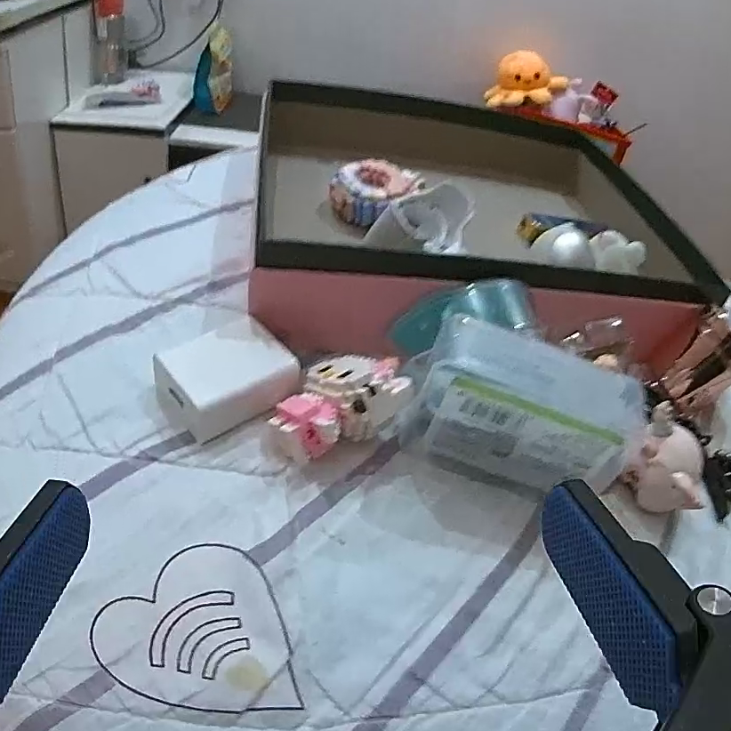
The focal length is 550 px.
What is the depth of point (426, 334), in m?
0.246
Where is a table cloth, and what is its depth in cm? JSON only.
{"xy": [413, 631], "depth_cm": 16.2}
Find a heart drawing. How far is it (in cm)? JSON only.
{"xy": [196, 640], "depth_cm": 15.1}
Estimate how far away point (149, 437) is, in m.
0.209
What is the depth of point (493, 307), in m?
0.227
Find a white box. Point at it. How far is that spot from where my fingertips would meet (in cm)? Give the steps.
Where the fingertips would meet: pixel (309, 469), depth ≈ 13.1 cm
White box: pixel (227, 378), depth ≈ 21.5 cm
Forward = object depth − fingertip depth = 21.5 − 13.1 = 8.4 cm
Right of the fingertips ≈ -3.3 cm
Down from the fingertips ≈ -1.4 cm
Straight-line distance = √(forward² + right² + down²) = √(8.4² + (-3.3)² + (-1.4)²) = 9.1 cm
